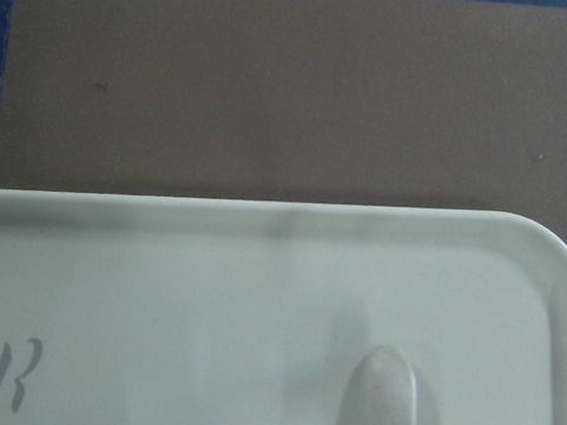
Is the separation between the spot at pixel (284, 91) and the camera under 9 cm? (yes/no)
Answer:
no
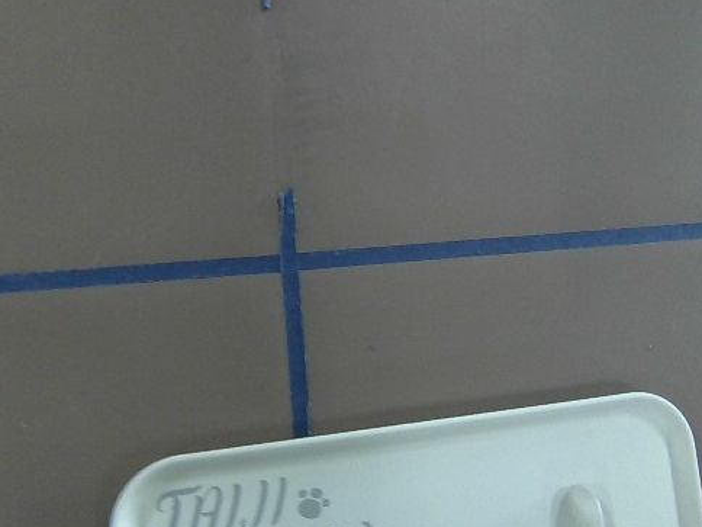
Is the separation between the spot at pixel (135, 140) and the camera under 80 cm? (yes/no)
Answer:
yes
